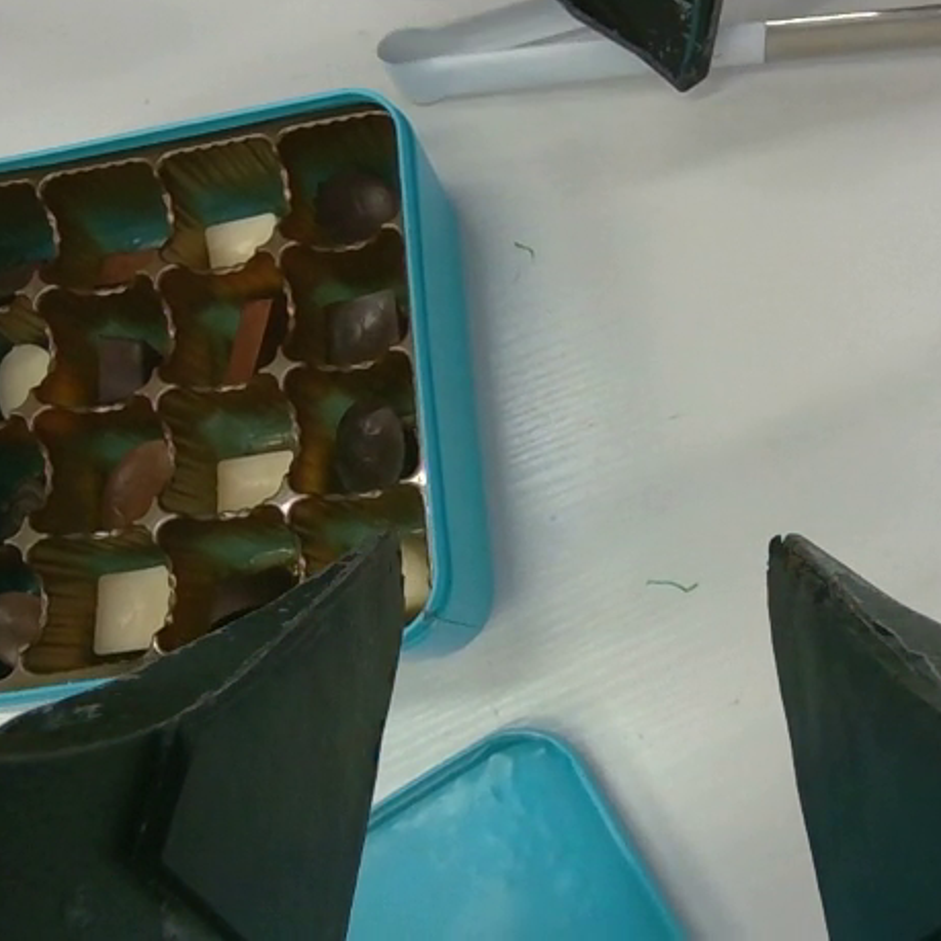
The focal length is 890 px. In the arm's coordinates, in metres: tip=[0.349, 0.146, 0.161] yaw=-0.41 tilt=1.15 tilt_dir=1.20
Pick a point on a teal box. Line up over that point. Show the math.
Teal box: pixel (62, 244)
Where the gripper would land: (626, 617)
Offset right in the picture ≈ -0.195 m
Offset up in the picture ≈ 0.128 m
Picture right, in the arm's axes = (cos(yaw), sin(yaw)) = (cos(-0.41), sin(-0.41)) = (0.917, -0.399)
Picture up, in the arm's axes = (-sin(yaw), cos(yaw)) = (0.399, 0.917)
Move = offset right × picture right + offset up × picture up = -0.195 × (0.917, -0.399) + 0.128 × (0.399, 0.917) = (-0.128, 0.195) m
New position = tip + move = (0.349, 0.146) + (-0.128, 0.195) = (0.221, 0.341) m
Length of the move = √((-0.128)² + 0.195²) = 0.233 m
Lined up to begin with (within 0.02 m)? 0.233 ≥ 0.02, so no
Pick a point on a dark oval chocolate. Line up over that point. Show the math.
Dark oval chocolate: pixel (134, 484)
Where the gripper would land: (626, 617)
Offset right in the picture ≈ -0.164 m
Offset up in the picture ≈ 0.044 m
Picture right, in the arm's axes = (cos(yaw), sin(yaw)) = (cos(-0.41), sin(-0.41)) = (0.917, -0.399)
Picture up, in the arm's axes = (-sin(yaw), cos(yaw)) = (0.399, 0.917)
Move = offset right × picture right + offset up × picture up = -0.164 × (0.917, -0.399) + 0.044 × (0.399, 0.917) = (-0.133, 0.106) m
New position = tip + move = (0.349, 0.146) + (-0.133, 0.106) = (0.216, 0.252) m
Length of the move = √((-0.133)² + 0.106²) = 0.170 m
Lined up to begin with (within 0.02 m)? 0.170 ≥ 0.02, so no
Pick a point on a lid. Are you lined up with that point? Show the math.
Lid: pixel (497, 860)
Where the gripper would land: (626, 617)
Offset right in the picture ≈ -0.042 m
Offset up in the picture ≈ -0.076 m
Picture right, in the arm's axes = (cos(yaw), sin(yaw)) = (cos(-0.41), sin(-0.41)) = (0.917, -0.399)
Picture up, in the arm's axes = (-sin(yaw), cos(yaw)) = (0.399, 0.917)
Move = offset right × picture right + offset up × picture up = -0.042 × (0.917, -0.399) + (-0.076) × (0.399, 0.917) = (-0.069, -0.053) m
New position = tip + move = (0.349, 0.146) + (-0.069, -0.053) = (0.280, 0.093) m
Length of the move = √((-0.069)² + (-0.053)²) = 0.087 m
Lined up (within 0.02 m)? 0.087 ≥ 0.02, so no
